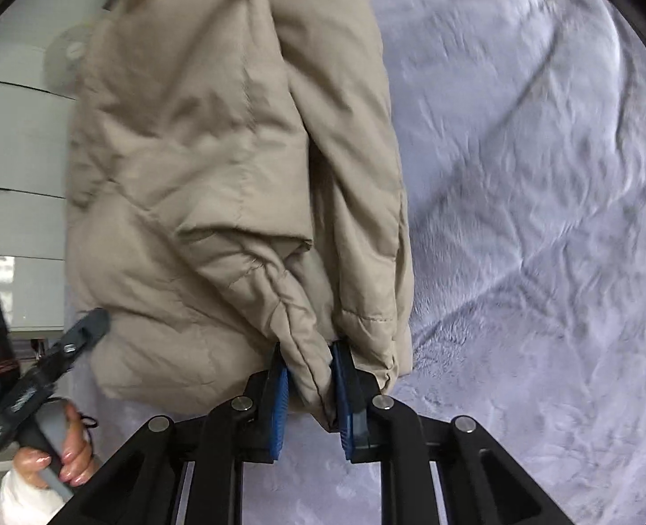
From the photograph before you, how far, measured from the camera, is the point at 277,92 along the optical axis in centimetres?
6.5

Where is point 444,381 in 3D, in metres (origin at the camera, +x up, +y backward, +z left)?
(-0.064, -0.131, -0.068)

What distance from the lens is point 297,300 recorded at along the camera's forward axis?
80 millimetres

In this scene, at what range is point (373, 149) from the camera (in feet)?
0.233

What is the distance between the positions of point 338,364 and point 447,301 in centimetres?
8.6

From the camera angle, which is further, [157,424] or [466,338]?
[466,338]

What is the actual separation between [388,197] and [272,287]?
4.2 centimetres

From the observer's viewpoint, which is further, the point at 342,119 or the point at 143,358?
the point at 143,358

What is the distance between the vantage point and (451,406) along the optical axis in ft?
0.412

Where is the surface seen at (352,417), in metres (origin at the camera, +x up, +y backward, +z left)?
(-0.040, -0.063, -0.008)

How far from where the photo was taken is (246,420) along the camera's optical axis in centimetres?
6.2

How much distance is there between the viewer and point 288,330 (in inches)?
3.08

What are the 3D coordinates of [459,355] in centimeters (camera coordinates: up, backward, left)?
(-5.0, -13.1, -7.6)

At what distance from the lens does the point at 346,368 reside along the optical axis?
0.079 meters

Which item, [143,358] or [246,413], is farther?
[143,358]

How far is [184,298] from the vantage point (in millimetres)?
92

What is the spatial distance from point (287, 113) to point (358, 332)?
6.8 cm

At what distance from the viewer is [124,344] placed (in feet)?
0.322

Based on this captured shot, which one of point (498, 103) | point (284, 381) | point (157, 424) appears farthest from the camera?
point (498, 103)

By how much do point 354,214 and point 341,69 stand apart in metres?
0.042

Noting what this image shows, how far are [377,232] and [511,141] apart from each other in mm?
130

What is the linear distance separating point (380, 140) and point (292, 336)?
0.205 ft

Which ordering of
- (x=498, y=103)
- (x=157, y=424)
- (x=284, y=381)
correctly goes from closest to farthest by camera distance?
(x=157, y=424) → (x=284, y=381) → (x=498, y=103)
